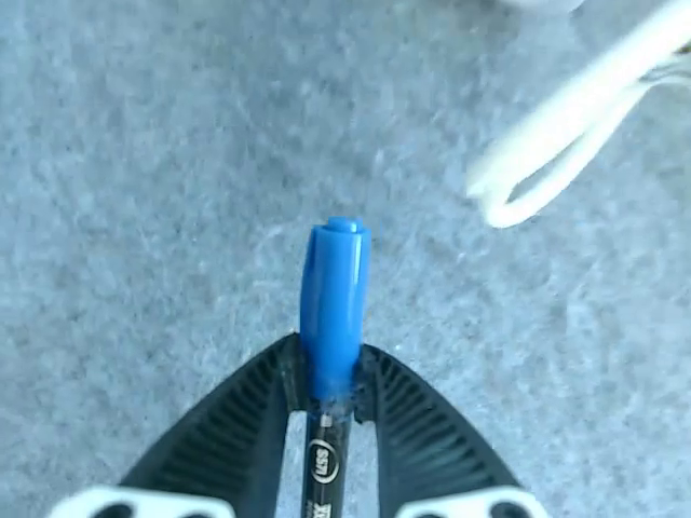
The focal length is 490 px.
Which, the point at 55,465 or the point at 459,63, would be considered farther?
the point at 459,63

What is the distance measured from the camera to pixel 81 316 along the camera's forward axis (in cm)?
17.4

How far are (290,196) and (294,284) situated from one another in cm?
3.4

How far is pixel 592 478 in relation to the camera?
0.199m

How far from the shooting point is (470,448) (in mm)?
90

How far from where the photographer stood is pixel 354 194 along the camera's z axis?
7.66 inches

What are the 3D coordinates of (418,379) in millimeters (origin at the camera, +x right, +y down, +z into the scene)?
(14, 27, 110)

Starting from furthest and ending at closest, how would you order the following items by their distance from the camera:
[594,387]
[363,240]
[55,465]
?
[594,387], [55,465], [363,240]

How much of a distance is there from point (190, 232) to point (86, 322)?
0.048 metres

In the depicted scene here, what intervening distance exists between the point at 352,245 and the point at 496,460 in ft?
0.177

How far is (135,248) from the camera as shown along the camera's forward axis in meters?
0.180

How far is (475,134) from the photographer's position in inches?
8.07

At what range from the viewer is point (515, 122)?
0.208 meters

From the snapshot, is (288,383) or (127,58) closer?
(288,383)

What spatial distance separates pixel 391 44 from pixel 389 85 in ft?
0.057

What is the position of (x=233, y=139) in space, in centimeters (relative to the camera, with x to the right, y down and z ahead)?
(-4.8, -4.6, 18.9)

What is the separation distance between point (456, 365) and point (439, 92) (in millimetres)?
113

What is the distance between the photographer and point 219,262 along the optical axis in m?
0.184

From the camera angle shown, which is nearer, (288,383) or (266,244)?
(288,383)

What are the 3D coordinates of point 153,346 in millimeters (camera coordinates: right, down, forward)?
(-74, 32, 177)

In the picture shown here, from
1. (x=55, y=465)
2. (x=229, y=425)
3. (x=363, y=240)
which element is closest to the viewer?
(x=229, y=425)

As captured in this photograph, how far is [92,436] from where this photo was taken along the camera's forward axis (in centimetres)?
17.1

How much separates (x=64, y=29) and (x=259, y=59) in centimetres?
7.2
